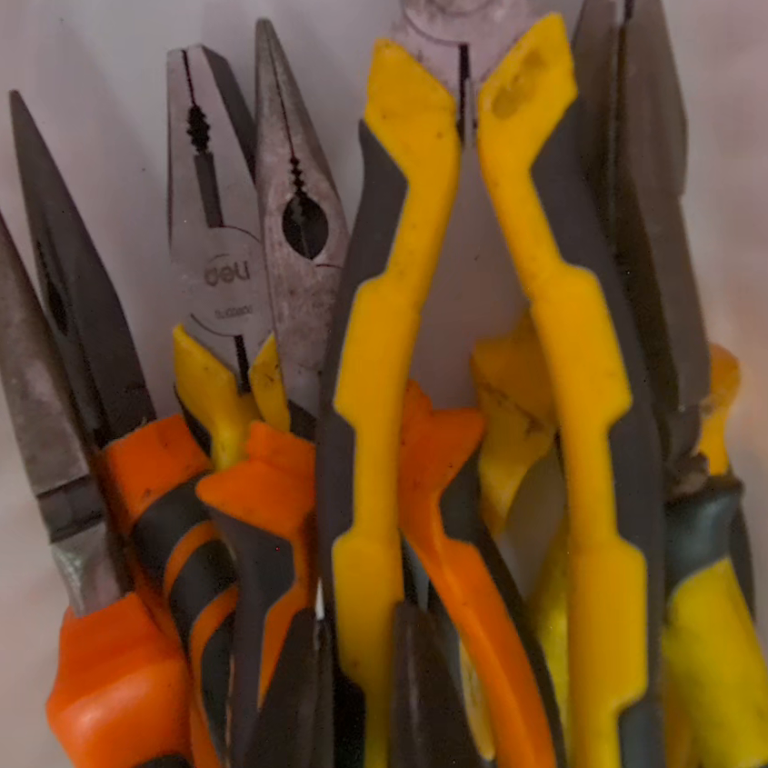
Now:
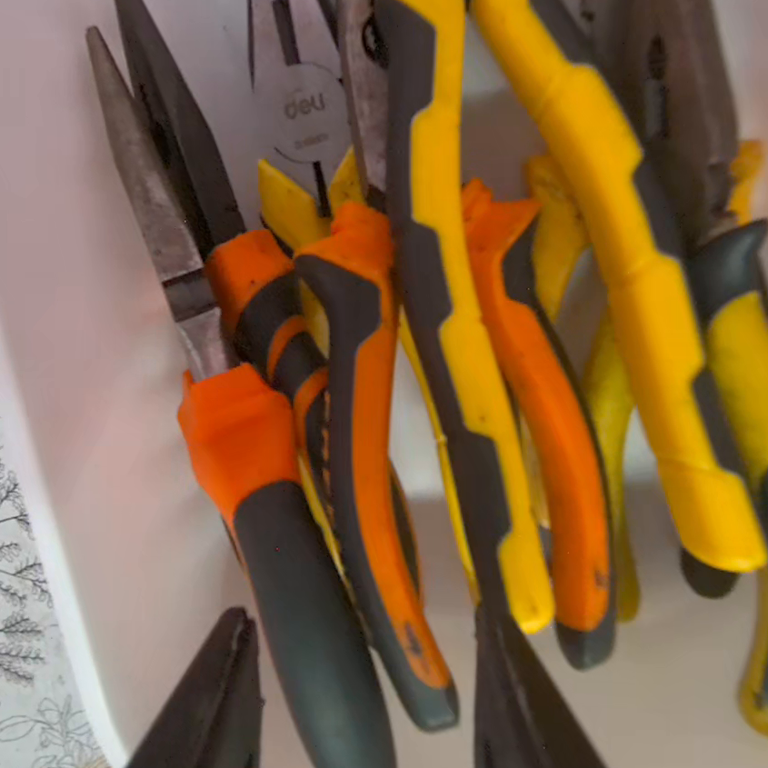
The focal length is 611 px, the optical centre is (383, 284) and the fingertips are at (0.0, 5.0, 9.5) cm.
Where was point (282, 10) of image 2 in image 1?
[205, 166]
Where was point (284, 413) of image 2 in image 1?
[174, 664]
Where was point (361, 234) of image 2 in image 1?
[274, 469]
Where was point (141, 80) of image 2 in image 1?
[38, 237]
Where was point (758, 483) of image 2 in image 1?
out of view
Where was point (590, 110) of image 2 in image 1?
[576, 329]
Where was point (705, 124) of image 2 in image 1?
[673, 367]
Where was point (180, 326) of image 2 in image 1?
[57, 546]
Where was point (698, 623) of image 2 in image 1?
out of view
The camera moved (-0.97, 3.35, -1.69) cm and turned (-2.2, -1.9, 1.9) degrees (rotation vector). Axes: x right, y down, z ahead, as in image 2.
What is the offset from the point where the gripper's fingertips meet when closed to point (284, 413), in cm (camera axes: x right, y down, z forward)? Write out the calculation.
Same point in image 1: (174, 664)
Lens distortion: small
With the camera's turn undone = (174, 664) rotated by (2.2, 1.9, -1.9) degrees = (213, 635)
Shift in y = 635 - 413 = 222 px
Pixels from centre = 635 - 284 = 351 px
Depth = (focal length × move down - pixels from centre × move ahead) / shift = (611 × 3.35 - 351 × (-1.69)) / 222 = (2046.85 - (-593.19)) / 222 = 2640.04 / 222 = 11.9 cm
Right of the camera = (x - centre x) × depth / focal length = (284 - 383) × 11.9 / 611 = -1.9 cm
Down from the camera = (y - centre y) × depth / focal length = (413 - 284) × 11.9 / 611 = 2.5 cm
From the fingertips = (right, down, depth) - fingertips = (-1.9, 2.5, 11.9) - (0.0, 5.0, 9.5) = (-1.9, -2.5, 2.4) cm
Between the fingers? no
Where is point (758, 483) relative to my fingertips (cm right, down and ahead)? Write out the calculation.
Same point in image 1: out of view, so can't triangulate
Estimated depth ≈ 11.0 cm
Right of the camera ≈ 6.8 cm
Down from the camera ≈ 3.4 cm
From the fingertips = (right, down, depth) - fingertips = (6.8, 3.4, 11.0) - (0.0, 5.0, 9.5) = (6.8, -1.6, 1.5) cm
Between the fingers? no
